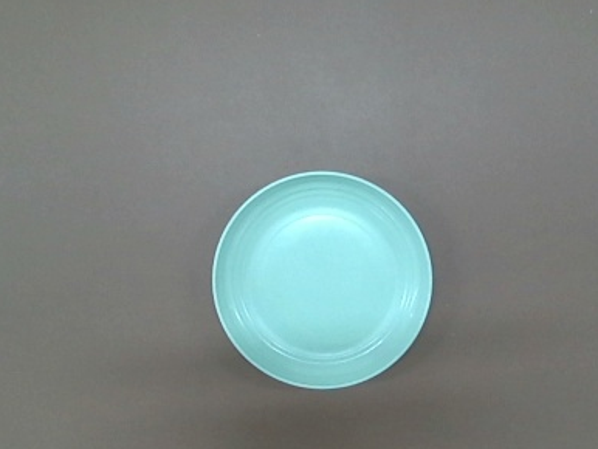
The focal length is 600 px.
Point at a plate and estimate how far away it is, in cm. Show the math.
Location: (321, 268)
Edges: (213, 280), (431, 280)
Span in the image = 431 - 213 = 218 px
True span ≈ 19.6 cm
Distance from the camera = focal length * true span / span in the image = 600 * 19.6 / 218 = 53.9 cm
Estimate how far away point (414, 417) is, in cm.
57.6
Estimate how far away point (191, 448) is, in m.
0.581
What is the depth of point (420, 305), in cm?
54.4
